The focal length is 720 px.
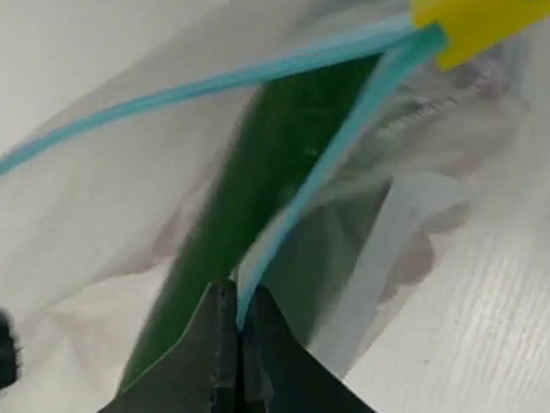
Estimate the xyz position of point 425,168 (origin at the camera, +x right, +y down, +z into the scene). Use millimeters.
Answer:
(55, -14, 263)

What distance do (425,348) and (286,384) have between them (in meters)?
0.206

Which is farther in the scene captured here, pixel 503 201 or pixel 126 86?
pixel 126 86

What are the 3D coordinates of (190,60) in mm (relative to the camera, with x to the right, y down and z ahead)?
(-34, -59, 288)

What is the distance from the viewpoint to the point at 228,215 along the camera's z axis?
0.633ft

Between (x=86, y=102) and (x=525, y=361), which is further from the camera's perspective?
(x=86, y=102)

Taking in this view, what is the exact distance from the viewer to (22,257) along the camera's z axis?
0.356 metres

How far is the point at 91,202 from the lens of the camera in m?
0.332

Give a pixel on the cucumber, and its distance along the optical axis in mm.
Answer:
(241, 190), 192 mm

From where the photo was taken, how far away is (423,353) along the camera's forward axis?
0.287 meters

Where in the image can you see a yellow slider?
(472, 0)

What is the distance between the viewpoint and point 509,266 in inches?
10.50

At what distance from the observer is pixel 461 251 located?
27.1cm

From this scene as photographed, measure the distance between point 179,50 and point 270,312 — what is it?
18.8 cm

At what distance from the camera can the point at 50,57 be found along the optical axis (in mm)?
316

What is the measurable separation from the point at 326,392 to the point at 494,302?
0.199 meters

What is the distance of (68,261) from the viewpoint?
1.131ft

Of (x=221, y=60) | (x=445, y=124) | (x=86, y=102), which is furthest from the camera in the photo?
(x=86, y=102)

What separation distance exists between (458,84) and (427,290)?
0.264 ft
